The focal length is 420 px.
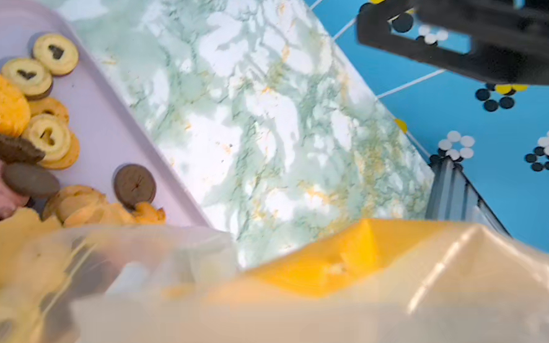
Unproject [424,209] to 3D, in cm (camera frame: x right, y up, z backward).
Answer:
(18.4, -4.1, -58.9)

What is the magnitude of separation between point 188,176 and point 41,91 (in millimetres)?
129

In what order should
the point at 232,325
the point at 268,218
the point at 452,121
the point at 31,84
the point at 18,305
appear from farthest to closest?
the point at 452,121 > the point at 268,218 > the point at 31,84 > the point at 18,305 > the point at 232,325

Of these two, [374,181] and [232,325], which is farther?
[374,181]

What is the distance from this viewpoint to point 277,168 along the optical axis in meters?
0.410

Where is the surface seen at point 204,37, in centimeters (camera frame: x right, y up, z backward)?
(-7.1, 12.7, -40.2)

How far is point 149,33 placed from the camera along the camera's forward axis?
1.153 feet

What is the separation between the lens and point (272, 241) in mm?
372

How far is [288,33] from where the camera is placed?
515mm

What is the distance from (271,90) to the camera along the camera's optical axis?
0.450 meters

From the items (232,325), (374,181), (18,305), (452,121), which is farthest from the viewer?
(452,121)

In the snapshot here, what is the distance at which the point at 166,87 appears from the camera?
13.56 inches

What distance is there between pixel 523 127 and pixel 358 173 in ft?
0.921

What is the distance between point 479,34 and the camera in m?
0.133

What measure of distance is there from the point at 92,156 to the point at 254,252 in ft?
0.492

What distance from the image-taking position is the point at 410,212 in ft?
1.829

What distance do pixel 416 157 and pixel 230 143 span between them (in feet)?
1.123

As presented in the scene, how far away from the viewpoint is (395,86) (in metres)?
0.669

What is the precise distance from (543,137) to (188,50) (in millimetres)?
509

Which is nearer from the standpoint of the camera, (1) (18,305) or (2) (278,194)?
(1) (18,305)

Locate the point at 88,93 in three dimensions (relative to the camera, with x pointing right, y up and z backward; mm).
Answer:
(-137, 54, -284)

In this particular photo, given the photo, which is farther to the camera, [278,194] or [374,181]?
[374,181]

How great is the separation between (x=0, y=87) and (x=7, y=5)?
7.7cm
